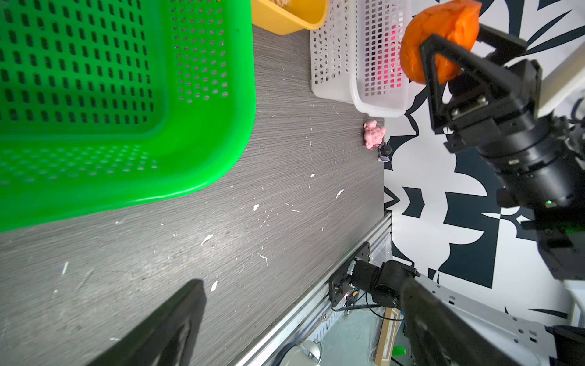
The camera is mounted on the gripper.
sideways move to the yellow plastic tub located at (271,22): 3.3 centimeters to the left
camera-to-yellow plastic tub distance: 25.3 centimeters
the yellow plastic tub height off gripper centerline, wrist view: 13.3 centimeters up
